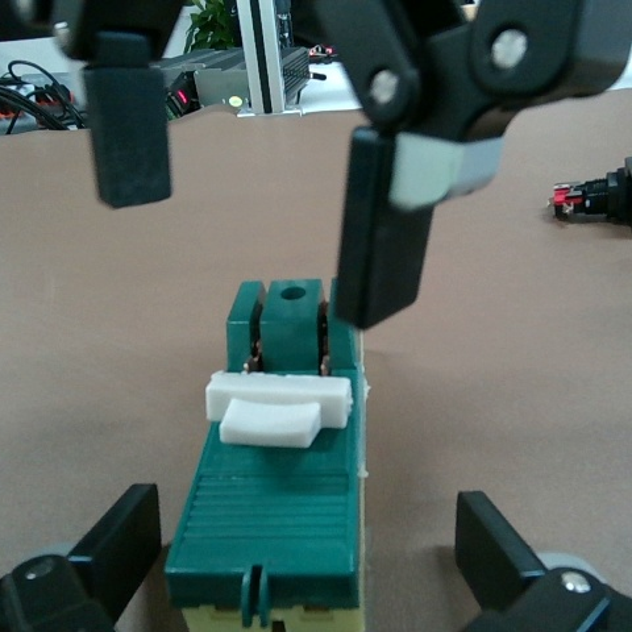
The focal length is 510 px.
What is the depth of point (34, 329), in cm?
25.8
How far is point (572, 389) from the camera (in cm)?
19.6
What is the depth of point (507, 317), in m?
0.24
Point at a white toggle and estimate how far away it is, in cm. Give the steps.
Pixel: (275, 408)
Edge pixels: (207, 406), (349, 414)
Span in pixels = √((349 − 207)² + (414 − 406)²) = 142 px
Actual span ≈ 3.8 cm
Distance from the camera = focal length × actual span / span in pixels = 510 × 3.8 / 142 = 13.6 cm
